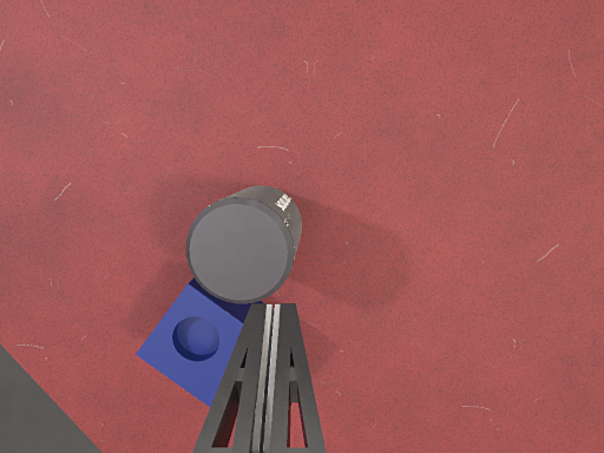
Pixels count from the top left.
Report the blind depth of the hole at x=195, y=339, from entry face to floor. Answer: around 1.1 cm
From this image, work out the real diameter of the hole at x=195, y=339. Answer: around 4.0 cm
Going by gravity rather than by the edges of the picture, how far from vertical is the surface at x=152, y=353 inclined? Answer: around 90°
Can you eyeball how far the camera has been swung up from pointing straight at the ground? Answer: around 11°
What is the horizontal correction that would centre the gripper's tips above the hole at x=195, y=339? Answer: around 14.2 cm
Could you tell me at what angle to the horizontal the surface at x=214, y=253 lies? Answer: around 0°
